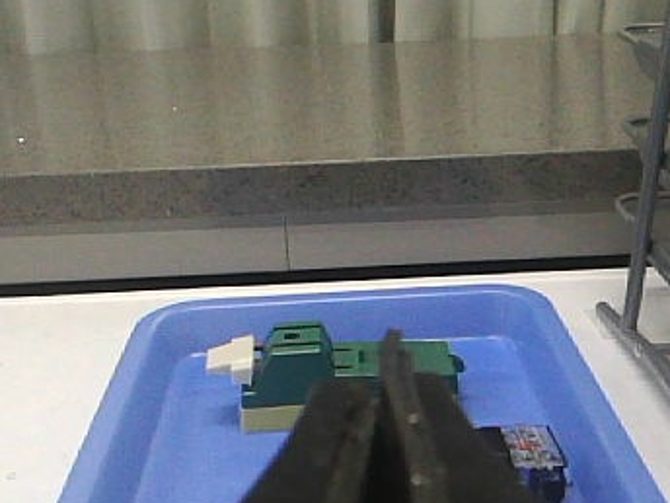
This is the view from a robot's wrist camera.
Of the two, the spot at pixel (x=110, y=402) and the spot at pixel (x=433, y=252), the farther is the spot at pixel (x=433, y=252).
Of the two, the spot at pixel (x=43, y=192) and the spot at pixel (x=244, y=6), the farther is the spot at pixel (x=244, y=6).
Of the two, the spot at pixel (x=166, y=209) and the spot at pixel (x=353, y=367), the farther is the spot at pixel (x=166, y=209).
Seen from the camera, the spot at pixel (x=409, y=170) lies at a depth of seventy centimetres.
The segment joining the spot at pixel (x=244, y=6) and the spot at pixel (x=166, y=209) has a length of fifty-one centimetres.
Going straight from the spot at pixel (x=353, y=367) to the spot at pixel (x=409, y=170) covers twenty-one centimetres.
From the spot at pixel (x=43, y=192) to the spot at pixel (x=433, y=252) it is twenty-nine centimetres.
